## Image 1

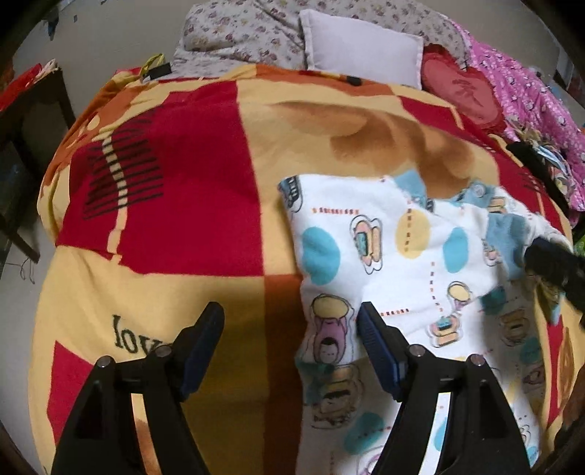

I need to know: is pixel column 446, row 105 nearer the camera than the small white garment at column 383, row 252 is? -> No
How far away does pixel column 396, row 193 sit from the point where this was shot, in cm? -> 13.5 centimetres
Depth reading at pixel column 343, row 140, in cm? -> 14.6 centimetres
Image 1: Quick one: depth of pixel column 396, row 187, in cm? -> 13.9 centimetres
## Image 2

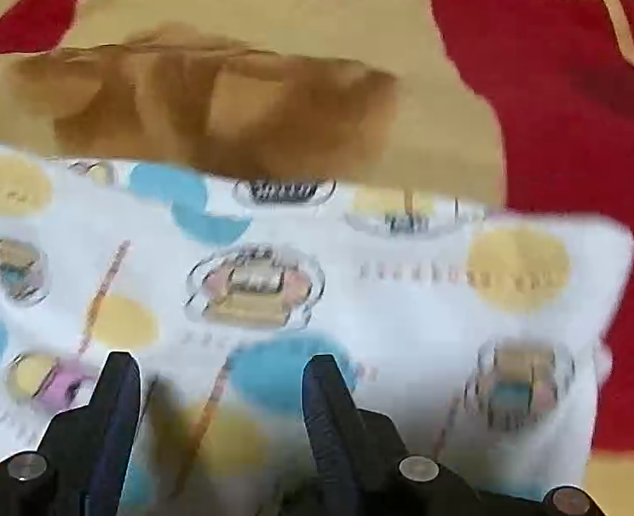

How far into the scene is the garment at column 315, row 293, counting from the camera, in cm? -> 15.5 centimetres
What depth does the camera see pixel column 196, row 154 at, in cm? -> 19.1 centimetres
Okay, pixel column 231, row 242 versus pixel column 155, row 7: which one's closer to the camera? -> Pixel column 231, row 242
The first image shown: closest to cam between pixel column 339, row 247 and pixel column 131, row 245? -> Pixel column 339, row 247
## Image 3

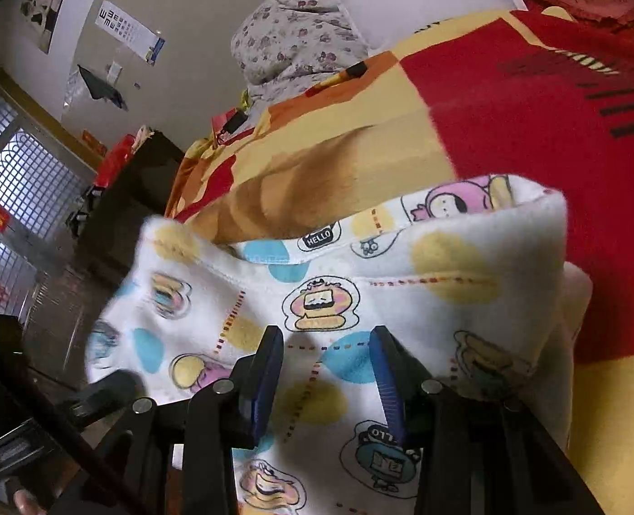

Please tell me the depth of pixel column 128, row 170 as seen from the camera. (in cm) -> 127.9 centimetres
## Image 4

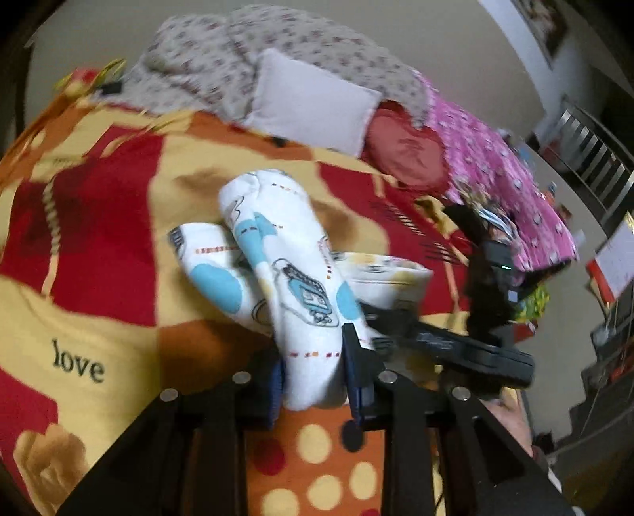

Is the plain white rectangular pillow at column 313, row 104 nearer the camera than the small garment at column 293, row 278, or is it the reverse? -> The small garment
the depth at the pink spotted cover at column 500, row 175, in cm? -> 81.5 centimetres
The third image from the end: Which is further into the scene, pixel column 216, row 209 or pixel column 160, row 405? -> Pixel column 216, row 209
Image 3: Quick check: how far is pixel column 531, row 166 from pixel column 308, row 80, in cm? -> 68.1 centimetres
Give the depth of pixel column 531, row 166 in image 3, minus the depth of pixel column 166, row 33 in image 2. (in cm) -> -22.7 centimetres
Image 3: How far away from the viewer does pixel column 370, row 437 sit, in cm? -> 8.7 centimetres
